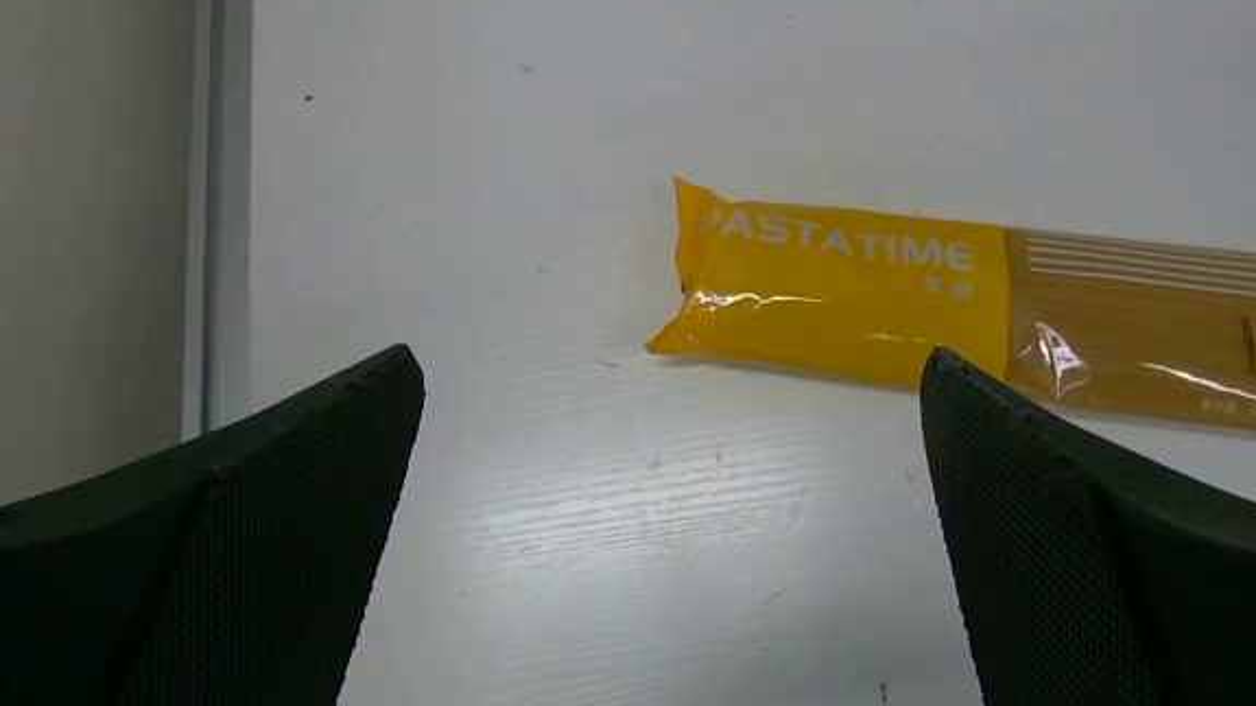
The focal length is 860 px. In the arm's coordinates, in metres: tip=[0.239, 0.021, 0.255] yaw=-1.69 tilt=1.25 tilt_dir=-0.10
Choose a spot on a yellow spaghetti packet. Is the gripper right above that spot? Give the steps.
Yellow spaghetti packet: pixel (1219, 337)
Spot straight below the gripper: (728, 503)
Gap right in the picture ~ 0.213 m
Gap up in the picture ~ 0.066 m
Picture right, in the arm's axes = (cos(yaw), sin(yaw)) = (cos(-1.69), sin(-1.69)) = (-0.119, -0.993)
Picture up, in the arm's axes = (-sin(yaw), cos(yaw)) = (0.993, -0.119)
Move = gap right * picture right + gap up * picture up = 0.213 * (-0.119, -0.993) + 0.066 * (0.993, -0.119) = (0.040, -0.219) m
Goal = tip + move = (0.239, 0.021) + (0.040, -0.219) = (0.279, -0.198) m
Length of the move = sqrt(0.040**2 + (-0.219)**2) = 0.223 m
Lined up (within 0.02 m)? 0.223 >= 0.02, so no
